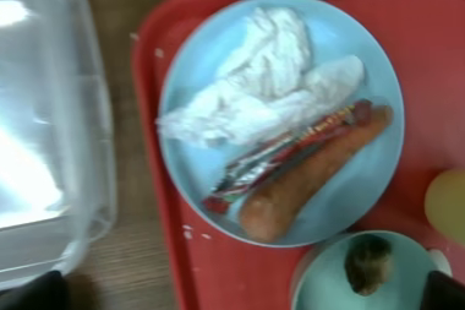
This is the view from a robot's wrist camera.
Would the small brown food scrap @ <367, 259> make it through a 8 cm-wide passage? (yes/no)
yes
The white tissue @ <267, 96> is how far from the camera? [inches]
about 11.1 in
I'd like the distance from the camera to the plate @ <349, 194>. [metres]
about 0.315 m
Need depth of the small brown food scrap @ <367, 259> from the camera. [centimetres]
about 30.1 cm
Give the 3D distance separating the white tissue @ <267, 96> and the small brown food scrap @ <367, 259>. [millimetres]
about 145 mm
